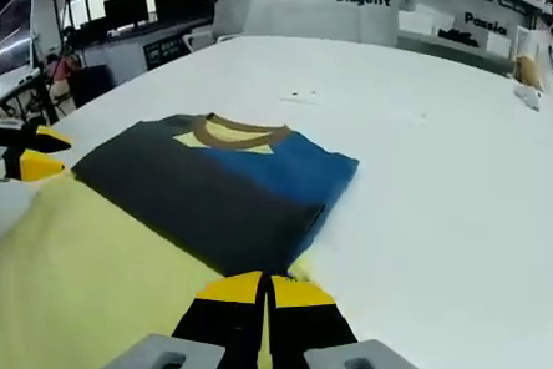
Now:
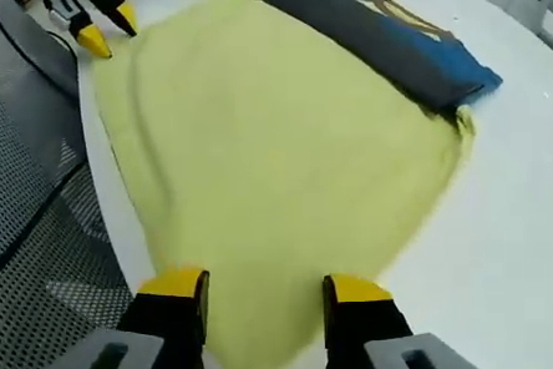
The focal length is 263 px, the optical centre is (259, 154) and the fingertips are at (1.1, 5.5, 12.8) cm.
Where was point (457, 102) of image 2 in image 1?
[291, 257]
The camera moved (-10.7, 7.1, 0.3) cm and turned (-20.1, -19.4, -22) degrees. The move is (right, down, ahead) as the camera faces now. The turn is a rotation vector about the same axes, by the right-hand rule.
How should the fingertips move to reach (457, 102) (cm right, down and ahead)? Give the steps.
Same point in image 1: (291, 257)
Lens distortion: too large to triangulate
Depth ≈ 18.4 cm
Right of the camera ≈ 17.8 cm
Down from the camera ≈ -4.6 cm
From the fingertips = (right, down, depth) − fingertips = (17.8, -4.6, 18.4) − (1.1, 5.5, 12.8) = (16.7, -10.1, 5.6) cm
Between the fingers? no
